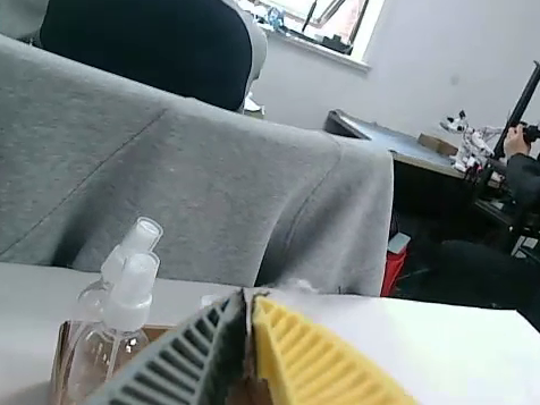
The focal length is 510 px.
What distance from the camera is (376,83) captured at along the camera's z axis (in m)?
2.71

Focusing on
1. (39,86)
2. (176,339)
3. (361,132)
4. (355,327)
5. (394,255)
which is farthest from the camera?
(361,132)

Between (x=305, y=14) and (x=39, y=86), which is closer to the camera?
(x=39, y=86)

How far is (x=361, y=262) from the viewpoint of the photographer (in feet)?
2.18

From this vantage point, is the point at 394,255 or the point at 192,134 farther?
the point at 394,255

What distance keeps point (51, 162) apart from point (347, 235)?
0.34m

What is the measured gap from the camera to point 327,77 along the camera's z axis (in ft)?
8.69

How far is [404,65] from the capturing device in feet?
8.86

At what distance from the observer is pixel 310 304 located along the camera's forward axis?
62.5cm

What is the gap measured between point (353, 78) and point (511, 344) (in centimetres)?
215.4

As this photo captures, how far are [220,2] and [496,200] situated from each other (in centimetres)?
175.6

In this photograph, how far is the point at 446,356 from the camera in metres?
0.61

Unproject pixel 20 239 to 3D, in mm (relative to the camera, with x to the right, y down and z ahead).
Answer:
(-239, 36, 501)

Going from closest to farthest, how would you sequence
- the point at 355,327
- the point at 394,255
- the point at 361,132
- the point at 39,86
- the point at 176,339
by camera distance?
1. the point at 176,339
2. the point at 39,86
3. the point at 355,327
4. the point at 394,255
5. the point at 361,132

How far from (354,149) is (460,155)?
2056 millimetres

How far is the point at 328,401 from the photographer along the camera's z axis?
0.09m

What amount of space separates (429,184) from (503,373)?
1893 mm

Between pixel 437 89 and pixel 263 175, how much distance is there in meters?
2.51

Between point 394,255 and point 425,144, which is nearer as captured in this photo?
point 394,255

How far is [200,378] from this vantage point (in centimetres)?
9.6

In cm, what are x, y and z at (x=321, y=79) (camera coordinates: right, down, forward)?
(26.9, -63.8, 265.0)

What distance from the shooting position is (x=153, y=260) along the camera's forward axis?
295 millimetres

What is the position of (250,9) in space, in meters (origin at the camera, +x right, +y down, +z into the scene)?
(-0.099, -0.967, 2.566)
